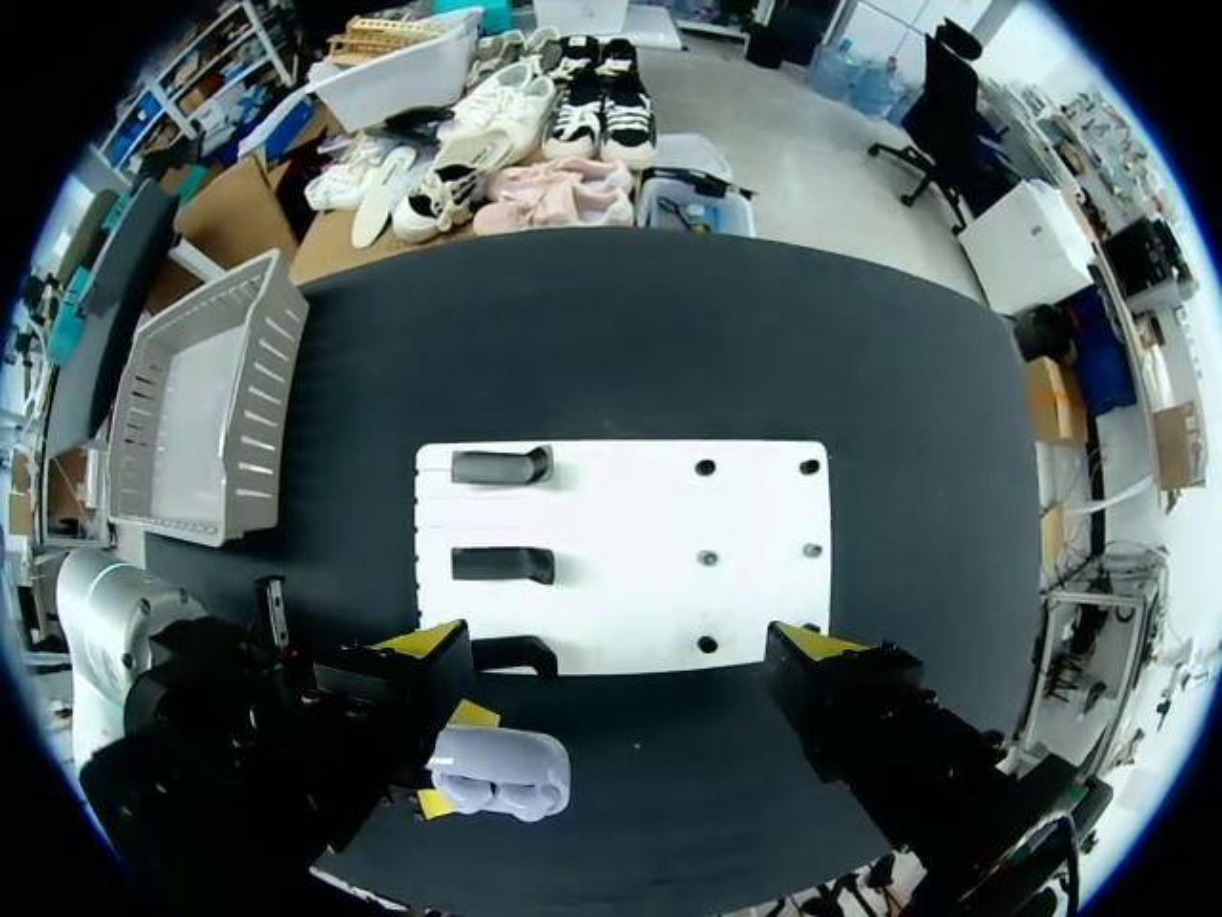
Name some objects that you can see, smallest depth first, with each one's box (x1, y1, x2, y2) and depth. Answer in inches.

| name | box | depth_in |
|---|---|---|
| white board | [416, 441, 832, 674] | 10.3 |
| pink shoe | [474, 181, 634, 235] | 18.4 |
| white sneaker | [391, 130, 512, 243] | 19.1 |
| pink shoe | [485, 157, 632, 201] | 19.2 |
| white sneaker | [351, 145, 416, 248] | 20.0 |
| white plastic bin | [636, 174, 756, 237] | 35.4 |

